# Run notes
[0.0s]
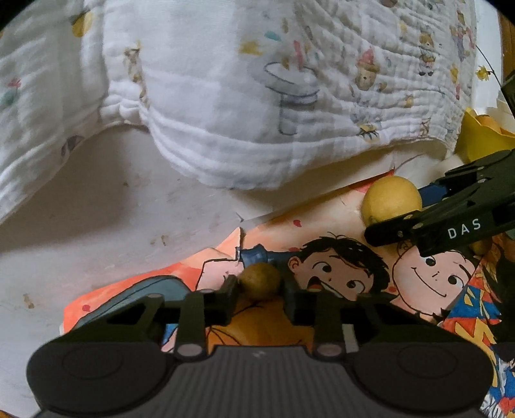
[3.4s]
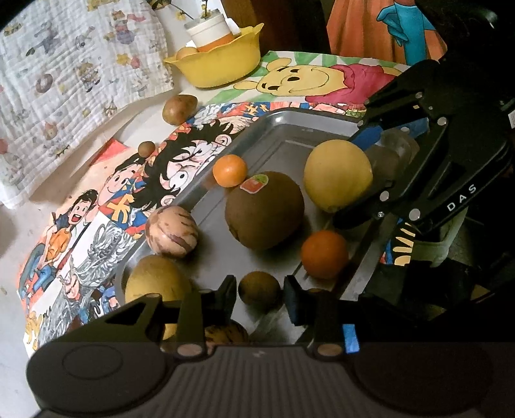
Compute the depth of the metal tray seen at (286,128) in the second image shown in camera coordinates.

0.285m

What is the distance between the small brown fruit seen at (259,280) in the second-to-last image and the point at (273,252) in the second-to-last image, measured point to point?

0.048m

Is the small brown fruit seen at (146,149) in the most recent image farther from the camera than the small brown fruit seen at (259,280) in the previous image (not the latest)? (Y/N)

Y

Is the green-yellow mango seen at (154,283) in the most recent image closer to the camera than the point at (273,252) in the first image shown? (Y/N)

Y

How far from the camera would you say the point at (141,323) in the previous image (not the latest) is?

0.069m

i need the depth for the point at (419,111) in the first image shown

0.188m

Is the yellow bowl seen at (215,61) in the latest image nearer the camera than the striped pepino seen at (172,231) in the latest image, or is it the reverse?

The striped pepino

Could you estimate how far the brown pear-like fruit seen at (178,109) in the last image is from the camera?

0.357m

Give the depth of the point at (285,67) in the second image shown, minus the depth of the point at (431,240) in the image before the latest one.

0.314m

